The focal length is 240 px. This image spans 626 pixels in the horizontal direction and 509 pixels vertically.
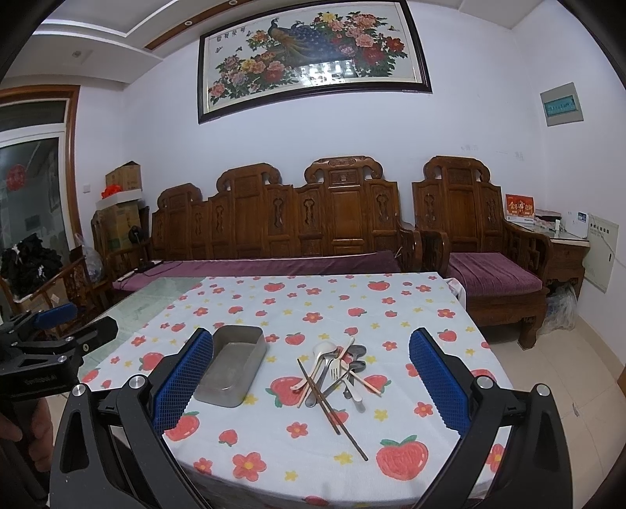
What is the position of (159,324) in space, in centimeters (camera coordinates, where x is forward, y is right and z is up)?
(67.2, -50.9, -20.1)

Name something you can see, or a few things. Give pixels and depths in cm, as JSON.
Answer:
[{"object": "tablecloth", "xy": [313, 454], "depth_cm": 28.2}, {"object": "empty metal tray", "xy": [230, 368], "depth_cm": 48.3}]

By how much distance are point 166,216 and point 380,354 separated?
208.5 cm

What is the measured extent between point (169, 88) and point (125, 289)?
1.85 metres

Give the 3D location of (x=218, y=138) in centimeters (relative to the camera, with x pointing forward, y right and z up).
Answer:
(162.2, -73.3, 98.9)

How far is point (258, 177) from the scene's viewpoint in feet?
5.34

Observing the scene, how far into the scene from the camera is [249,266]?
1509 millimetres

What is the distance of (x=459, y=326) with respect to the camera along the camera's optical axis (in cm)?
53.4

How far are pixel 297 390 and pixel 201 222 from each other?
5.599 ft

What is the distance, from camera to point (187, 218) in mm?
1803

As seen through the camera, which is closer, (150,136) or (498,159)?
(498,159)

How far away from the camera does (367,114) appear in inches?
54.13

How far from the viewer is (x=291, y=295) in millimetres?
816

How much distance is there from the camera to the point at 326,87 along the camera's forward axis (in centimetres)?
135.4

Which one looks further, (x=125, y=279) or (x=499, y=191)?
(x=125, y=279)

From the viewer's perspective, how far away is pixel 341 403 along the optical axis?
0.38 metres

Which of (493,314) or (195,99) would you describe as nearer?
(493,314)

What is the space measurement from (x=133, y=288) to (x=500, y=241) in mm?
2541
